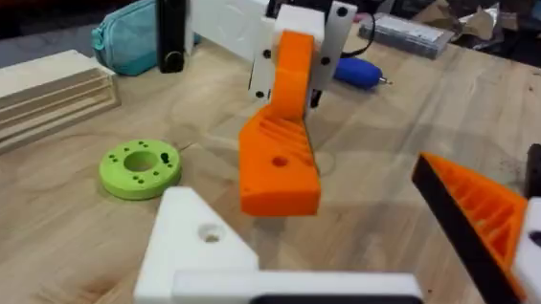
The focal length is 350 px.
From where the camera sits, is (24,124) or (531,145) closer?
(24,124)

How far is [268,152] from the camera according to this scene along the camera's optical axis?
0.191 m

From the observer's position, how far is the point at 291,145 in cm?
19.6

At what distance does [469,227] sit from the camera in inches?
6.27

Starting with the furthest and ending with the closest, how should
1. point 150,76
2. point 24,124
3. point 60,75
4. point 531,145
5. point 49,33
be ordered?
point 49,33 > point 150,76 > point 531,145 > point 60,75 > point 24,124

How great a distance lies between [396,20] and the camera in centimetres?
88.2

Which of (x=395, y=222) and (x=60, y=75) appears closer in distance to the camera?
(x=395, y=222)

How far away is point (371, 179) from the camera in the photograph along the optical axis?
441mm

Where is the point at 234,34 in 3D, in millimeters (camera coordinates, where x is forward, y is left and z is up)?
(321, 34, 108)

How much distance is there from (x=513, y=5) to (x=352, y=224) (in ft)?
5.466

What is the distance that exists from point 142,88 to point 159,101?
0.052 meters

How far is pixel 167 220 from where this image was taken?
137mm

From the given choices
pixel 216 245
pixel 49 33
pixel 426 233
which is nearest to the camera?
pixel 216 245

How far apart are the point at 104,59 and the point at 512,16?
1635mm

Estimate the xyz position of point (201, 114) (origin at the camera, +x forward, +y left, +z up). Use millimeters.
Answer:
(516, 103, 56)

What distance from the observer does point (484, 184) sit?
0.170 m

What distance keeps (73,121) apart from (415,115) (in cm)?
51.7

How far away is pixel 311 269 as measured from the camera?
32.9cm

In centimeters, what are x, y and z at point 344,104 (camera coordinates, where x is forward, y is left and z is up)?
(58.5, -12.2, 7.9)

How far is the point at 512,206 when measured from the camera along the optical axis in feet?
0.503

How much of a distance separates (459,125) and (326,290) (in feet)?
1.809

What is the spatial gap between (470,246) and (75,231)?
0.328 meters
